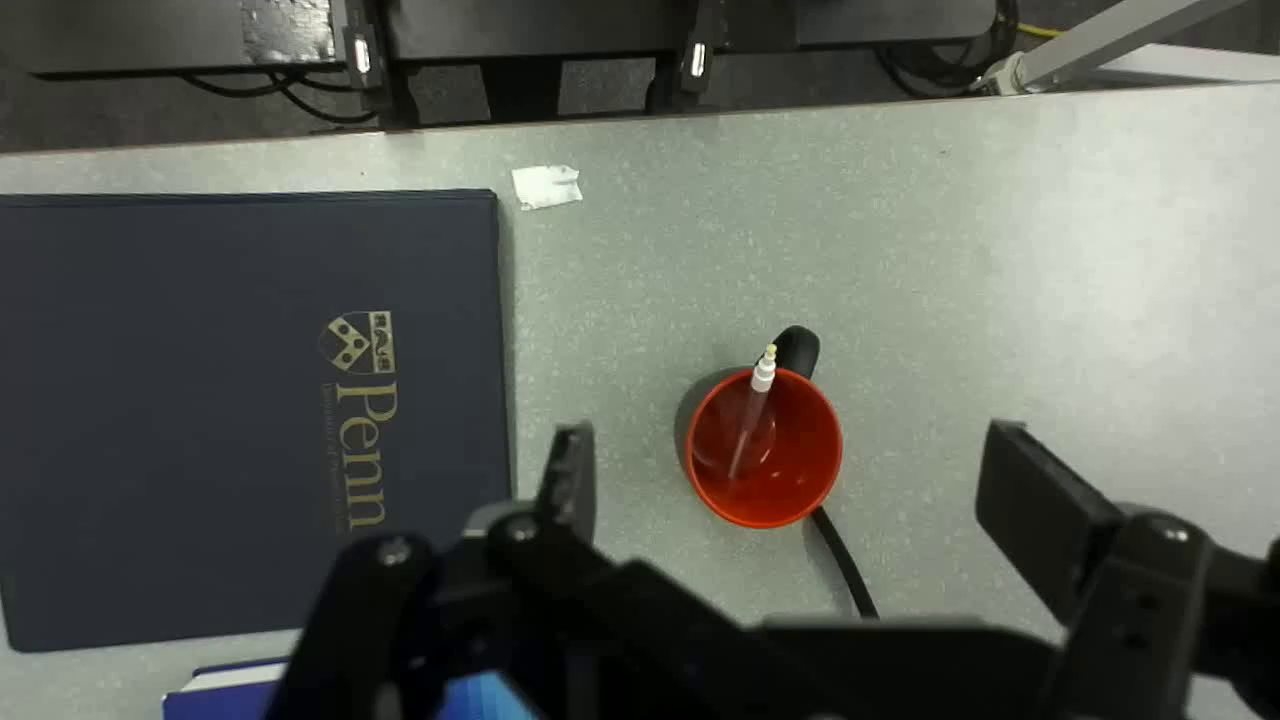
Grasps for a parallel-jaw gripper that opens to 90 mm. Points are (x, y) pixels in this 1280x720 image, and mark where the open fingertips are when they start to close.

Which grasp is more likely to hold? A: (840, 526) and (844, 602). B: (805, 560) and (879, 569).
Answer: B

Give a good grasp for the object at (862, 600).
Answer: [[822, 573], [862, 553]]

